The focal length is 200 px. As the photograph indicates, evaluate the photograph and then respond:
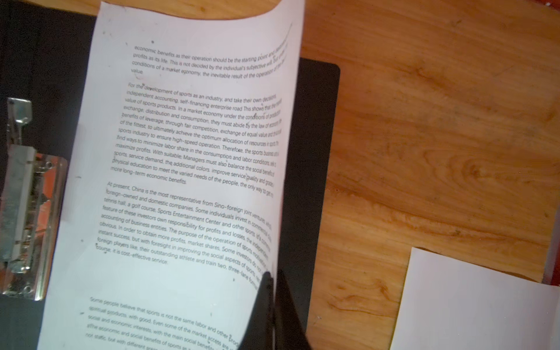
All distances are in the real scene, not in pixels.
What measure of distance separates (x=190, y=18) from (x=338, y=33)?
0.121m

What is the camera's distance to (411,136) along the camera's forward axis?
0.167 meters

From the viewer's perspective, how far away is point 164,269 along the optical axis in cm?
14.9

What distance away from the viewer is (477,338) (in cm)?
16.7

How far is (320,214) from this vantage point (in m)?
0.160

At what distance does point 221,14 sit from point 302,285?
216 mm

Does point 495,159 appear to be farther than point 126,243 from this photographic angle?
Yes

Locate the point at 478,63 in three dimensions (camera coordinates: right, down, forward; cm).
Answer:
(17.9, -8.7, 17.1)

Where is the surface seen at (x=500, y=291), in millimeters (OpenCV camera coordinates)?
(195, 98, 169)

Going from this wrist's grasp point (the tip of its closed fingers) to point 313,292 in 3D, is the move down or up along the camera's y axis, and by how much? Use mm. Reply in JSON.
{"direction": "down", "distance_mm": 43}

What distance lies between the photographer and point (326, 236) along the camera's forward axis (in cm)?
16.1

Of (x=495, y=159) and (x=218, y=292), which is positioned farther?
(x=495, y=159)

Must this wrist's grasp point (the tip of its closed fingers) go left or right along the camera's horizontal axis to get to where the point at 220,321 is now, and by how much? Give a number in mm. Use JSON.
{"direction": "left", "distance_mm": 40}

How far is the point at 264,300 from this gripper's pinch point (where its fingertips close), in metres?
0.022

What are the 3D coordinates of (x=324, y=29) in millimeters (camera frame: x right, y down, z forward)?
(43, -109, 163)

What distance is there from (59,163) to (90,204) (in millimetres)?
37

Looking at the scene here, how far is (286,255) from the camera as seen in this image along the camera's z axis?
15.8 centimetres

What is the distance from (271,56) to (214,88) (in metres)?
0.051

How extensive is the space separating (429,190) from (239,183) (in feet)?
0.526

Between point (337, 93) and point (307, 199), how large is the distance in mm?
86

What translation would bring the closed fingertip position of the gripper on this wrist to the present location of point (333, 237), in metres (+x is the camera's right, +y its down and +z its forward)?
(0.050, 0.002, 0.067)

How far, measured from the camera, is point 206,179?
0.152 meters

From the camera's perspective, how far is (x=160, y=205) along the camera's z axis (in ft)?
0.492

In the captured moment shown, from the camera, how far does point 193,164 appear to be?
0.152 metres

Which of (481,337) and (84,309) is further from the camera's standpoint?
(481,337)
